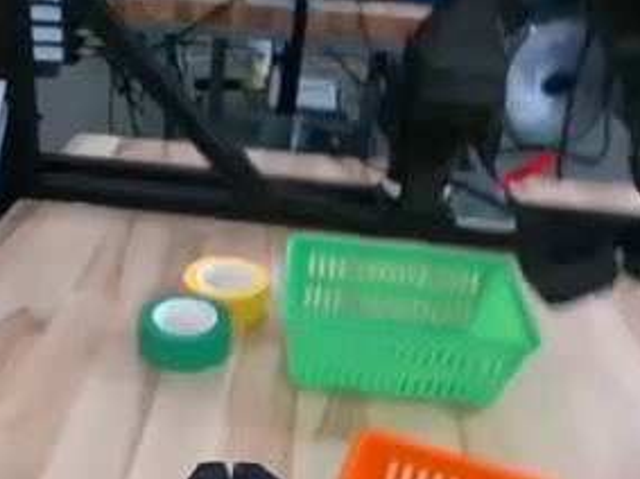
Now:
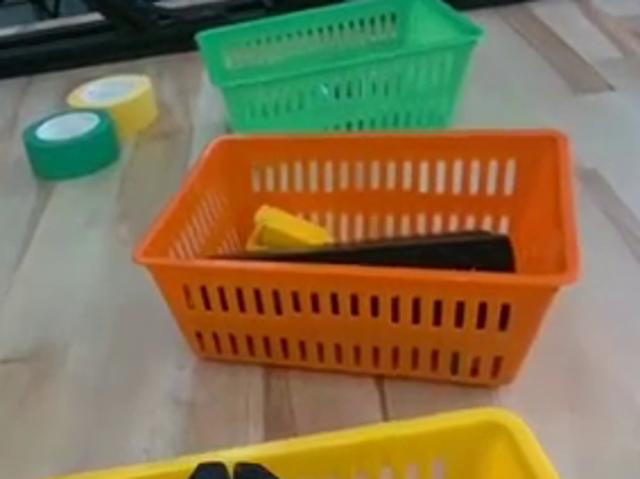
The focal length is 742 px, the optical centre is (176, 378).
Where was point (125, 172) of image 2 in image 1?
[234, 378]
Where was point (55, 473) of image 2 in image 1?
out of view
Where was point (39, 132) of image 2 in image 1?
[155, 315]
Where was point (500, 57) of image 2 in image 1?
[604, 335]
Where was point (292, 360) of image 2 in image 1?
out of view
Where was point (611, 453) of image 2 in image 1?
out of view
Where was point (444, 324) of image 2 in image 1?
out of view
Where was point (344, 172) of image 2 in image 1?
out of view
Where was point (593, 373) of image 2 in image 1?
out of view
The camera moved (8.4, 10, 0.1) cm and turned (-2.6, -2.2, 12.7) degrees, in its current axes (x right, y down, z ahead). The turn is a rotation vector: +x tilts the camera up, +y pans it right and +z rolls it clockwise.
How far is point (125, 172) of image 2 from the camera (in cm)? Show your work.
Same point in image 1: (234, 378)
Lens distortion: small
Corrected for the turn = (234, 378) rotated by (2.6, 2.2, -12.7) degrees = (257, 329)
Shift in y = 329 - 172 = 157 px
Pixels from centre = 329 - 378 = -49 px
Depth = (focal length * move down - pixels from centre * move ahead) / shift = (742 * 10 - (-49) * 0.1) / 157 = (7420 - (-4.9)) / 157 = 7424.9 / 157 = 47.3 cm
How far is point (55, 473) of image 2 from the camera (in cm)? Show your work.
Same point in image 1: out of view, so can't triangulate
Depth ~ 27.5 cm
